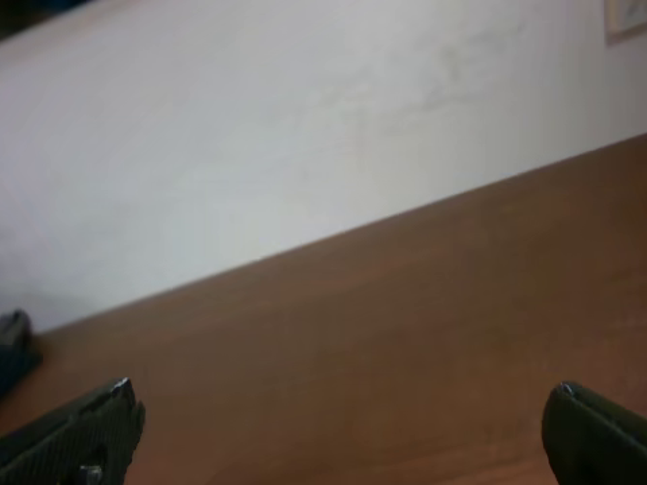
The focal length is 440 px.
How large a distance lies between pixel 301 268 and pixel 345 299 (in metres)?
0.121

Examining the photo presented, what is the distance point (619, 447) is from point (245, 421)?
35.4 centimetres

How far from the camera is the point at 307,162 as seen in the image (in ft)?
1.975

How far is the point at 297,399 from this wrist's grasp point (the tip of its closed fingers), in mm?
304

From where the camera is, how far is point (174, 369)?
0.492 metres

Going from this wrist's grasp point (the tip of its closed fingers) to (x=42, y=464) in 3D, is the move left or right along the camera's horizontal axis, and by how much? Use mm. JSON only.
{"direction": "left", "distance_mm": 46}

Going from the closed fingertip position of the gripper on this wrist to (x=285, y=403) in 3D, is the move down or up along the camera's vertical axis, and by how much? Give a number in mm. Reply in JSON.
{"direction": "down", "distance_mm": 105}

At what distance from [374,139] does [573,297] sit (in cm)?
32.5

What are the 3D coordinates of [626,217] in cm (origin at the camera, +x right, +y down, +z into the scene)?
(30.5, -2.5, 42.5)

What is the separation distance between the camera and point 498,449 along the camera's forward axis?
0.272 m

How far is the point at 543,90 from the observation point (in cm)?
54.6

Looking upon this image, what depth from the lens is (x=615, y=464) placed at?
2.76 inches

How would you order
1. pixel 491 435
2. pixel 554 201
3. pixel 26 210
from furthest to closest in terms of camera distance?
pixel 26 210
pixel 554 201
pixel 491 435

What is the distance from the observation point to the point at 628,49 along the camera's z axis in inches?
20.45

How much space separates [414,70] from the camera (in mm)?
544

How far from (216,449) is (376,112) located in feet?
1.405

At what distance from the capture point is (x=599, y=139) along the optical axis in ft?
1.866

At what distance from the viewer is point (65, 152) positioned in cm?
61.0

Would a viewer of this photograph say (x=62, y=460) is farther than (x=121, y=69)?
No

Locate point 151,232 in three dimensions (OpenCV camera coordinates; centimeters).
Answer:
(-25.4, -1.5, 65.7)

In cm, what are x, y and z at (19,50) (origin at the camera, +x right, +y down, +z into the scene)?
(-37.8, -23.9, 55.4)

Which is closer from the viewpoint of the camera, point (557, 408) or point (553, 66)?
point (557, 408)

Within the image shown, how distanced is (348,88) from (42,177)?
44.5 cm

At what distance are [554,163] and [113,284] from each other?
67.7cm

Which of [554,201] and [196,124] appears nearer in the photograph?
[554,201]

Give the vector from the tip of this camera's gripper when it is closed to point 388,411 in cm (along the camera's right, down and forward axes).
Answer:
(4.6, 9.4, 23.6)

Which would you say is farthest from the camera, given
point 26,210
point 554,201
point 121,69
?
point 26,210
